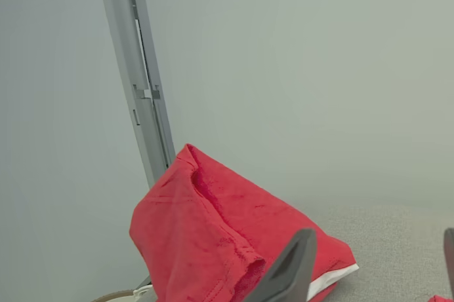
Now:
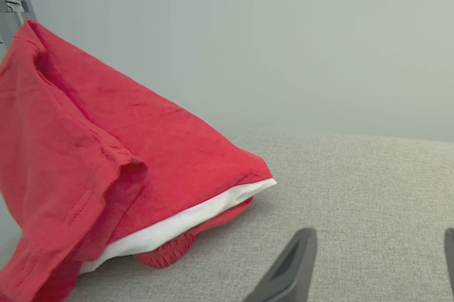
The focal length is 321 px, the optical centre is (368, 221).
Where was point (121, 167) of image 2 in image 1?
[249, 265]
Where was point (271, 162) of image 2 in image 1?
[351, 241]
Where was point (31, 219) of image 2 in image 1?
[175, 300]
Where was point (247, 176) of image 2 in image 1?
[336, 263]
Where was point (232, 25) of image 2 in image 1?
[317, 108]
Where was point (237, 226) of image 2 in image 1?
out of view
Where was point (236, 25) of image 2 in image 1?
[321, 108]
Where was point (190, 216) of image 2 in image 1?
hidden
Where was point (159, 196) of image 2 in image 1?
hidden
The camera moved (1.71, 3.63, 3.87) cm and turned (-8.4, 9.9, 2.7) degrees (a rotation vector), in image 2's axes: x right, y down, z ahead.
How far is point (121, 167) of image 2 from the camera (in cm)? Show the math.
Match in image 1: (249, 265)
Lens distortion: too large to triangulate
Depth by eye ~ 18.6 cm
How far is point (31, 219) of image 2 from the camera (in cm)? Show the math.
Match in image 1: (175, 300)
Lens distortion: too large to triangulate
Depth by eye ~ 18.7 cm
